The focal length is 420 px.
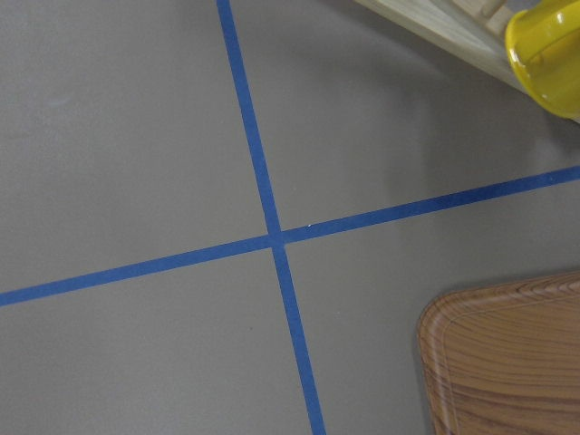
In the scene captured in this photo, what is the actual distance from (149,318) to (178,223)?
3.03 inches

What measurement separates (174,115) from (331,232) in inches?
5.94

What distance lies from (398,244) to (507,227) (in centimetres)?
8.2

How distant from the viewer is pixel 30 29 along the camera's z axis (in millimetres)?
332

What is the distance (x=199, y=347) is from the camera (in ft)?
1.06

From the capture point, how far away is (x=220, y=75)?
324mm

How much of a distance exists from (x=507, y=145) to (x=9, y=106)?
0.39m

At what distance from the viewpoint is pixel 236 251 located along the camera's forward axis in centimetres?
32.3

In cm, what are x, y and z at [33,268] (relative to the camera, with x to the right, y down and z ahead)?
(-20.2, 3.9, 33.0)

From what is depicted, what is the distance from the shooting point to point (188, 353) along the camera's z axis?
32.3cm

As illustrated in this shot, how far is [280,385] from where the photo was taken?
319mm

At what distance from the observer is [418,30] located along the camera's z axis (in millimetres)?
305

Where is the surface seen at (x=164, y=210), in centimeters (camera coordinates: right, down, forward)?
(-9.7, -0.7, 32.6)

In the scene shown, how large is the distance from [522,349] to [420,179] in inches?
5.49

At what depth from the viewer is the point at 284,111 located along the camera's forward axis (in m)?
0.32

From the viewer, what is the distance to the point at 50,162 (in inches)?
13.02

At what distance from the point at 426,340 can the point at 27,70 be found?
0.37 m

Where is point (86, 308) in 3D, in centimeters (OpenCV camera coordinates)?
(-15.9, 7.0, 32.8)

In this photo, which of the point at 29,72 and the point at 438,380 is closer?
the point at 438,380

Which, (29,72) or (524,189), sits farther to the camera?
(29,72)
